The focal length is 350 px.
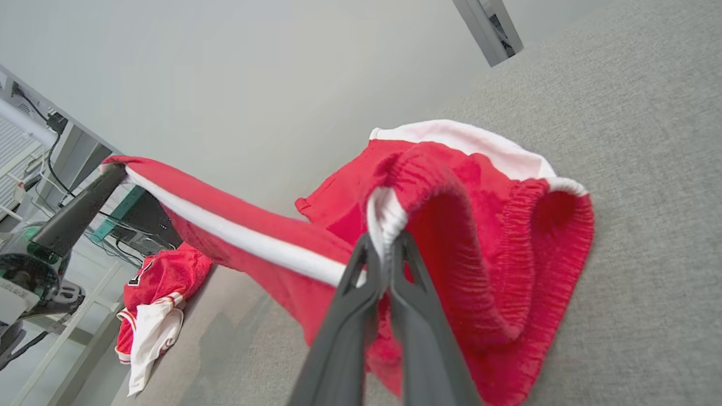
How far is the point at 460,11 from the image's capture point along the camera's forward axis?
581mm

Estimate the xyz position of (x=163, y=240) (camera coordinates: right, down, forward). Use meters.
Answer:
(-0.808, 0.153, 1.479)

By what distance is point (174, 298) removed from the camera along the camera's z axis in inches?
18.48

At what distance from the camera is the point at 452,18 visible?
1.938 feet

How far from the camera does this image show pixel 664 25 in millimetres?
227

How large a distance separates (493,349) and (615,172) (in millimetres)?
118

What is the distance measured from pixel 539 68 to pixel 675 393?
0.271 m

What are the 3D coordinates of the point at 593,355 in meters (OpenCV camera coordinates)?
(0.095, 0.063, 0.140)

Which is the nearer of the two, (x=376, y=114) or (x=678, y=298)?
(x=678, y=298)

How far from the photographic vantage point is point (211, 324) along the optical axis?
41.0 centimetres

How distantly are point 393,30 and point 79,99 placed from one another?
32.89 inches

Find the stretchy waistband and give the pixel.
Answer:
[494,260]

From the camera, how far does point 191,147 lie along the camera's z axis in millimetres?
959

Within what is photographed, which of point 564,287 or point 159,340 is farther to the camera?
point 159,340

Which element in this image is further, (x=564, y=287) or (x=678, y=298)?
(x=564, y=287)

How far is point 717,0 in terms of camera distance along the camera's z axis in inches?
8.24

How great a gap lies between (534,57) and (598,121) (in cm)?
15.0

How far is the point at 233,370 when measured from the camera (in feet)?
1.041
